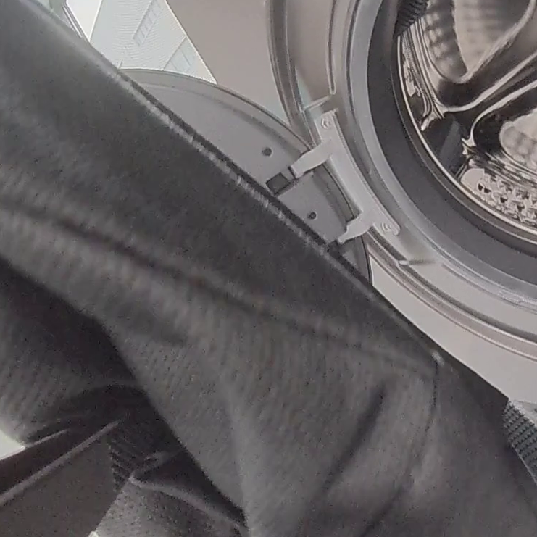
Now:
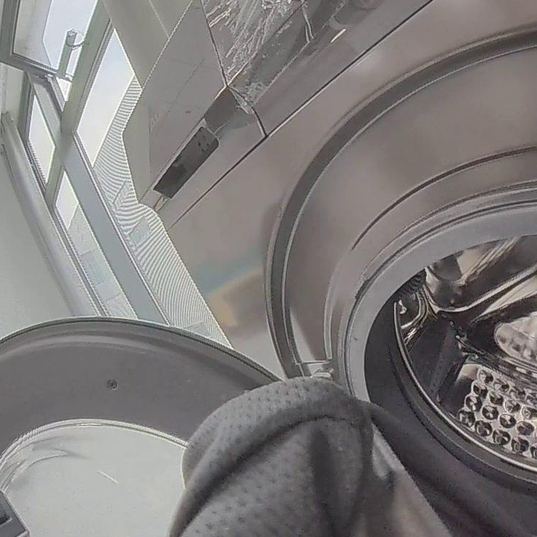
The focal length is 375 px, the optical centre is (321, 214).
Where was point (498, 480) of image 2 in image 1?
[505, 241]
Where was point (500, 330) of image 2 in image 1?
[505, 130]
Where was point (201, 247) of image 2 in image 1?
[202, 0]
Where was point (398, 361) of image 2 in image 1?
[404, 114]
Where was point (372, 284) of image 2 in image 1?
out of view
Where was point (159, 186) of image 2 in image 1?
out of view
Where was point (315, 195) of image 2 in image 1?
out of view
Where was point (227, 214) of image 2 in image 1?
out of view
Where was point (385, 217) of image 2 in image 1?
out of view
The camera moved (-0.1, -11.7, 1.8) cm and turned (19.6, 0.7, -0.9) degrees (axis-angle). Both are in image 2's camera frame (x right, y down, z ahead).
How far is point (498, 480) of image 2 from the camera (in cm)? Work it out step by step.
Match in image 1: (505, 241)
Lens distortion: too large to triangulate
Depth by eye ≈ 29.8 cm
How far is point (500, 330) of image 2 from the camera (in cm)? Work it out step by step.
Match in image 1: (505, 130)
Lens distortion: too large to triangulate
Depth by eye ≈ 53.5 cm
